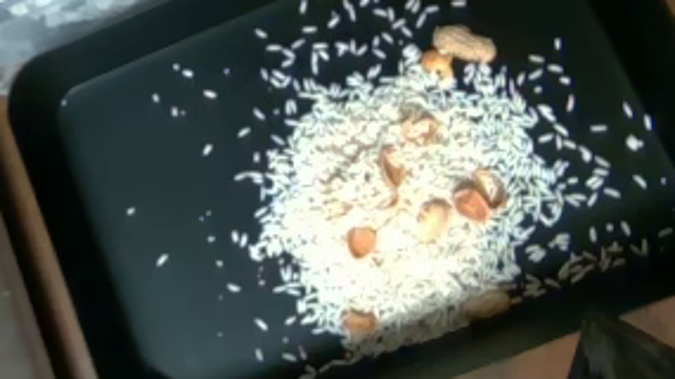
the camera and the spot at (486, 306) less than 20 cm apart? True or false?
False.
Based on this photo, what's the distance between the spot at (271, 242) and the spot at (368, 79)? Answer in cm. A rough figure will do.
9 cm.
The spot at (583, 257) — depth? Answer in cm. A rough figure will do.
36 cm.
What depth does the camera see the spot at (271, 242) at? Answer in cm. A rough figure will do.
36 cm.
